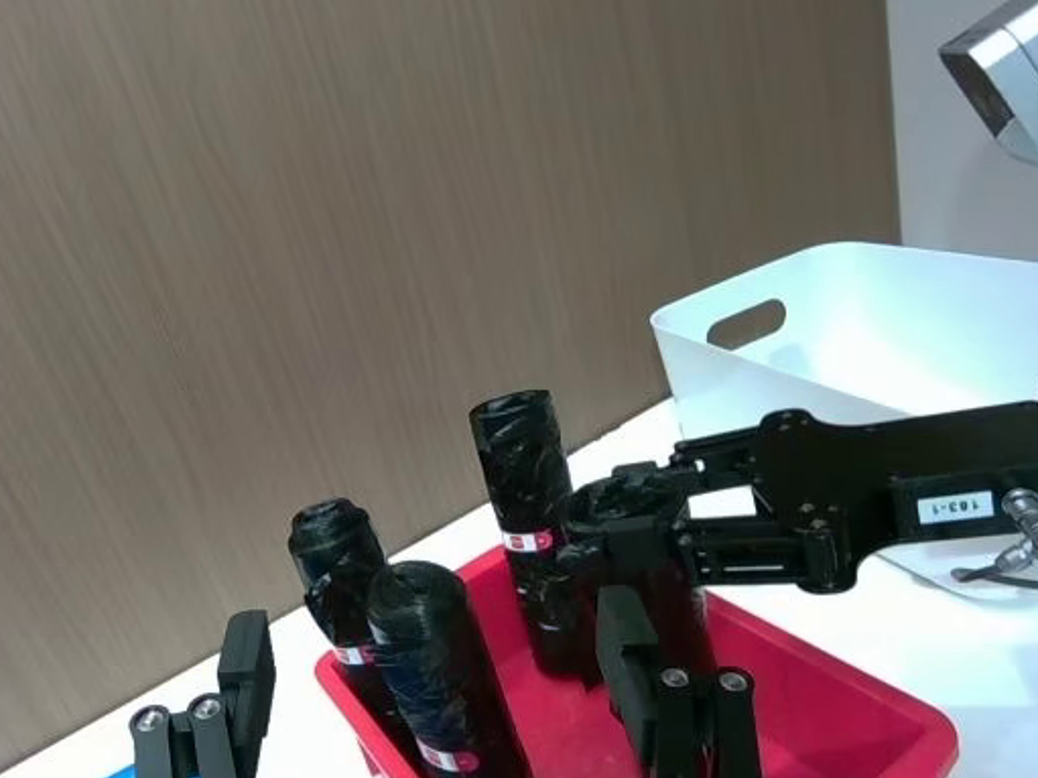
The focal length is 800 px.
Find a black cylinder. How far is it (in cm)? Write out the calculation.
Location: (431, 653)
Edges: (397, 698), (492, 664)
Apparent span = sqrt((492 - 397)**2 + (698 - 664)**2) = 101 px
Actual span ~ 4.0 cm
Depth = focal length * actual span / apparent span = 800 * 4.0 / 101 = 31.7 cm
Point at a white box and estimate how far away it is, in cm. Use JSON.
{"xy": [892, 332], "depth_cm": 61.4}
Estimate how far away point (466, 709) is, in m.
0.308
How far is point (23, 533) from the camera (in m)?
0.514
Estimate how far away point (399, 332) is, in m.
0.609
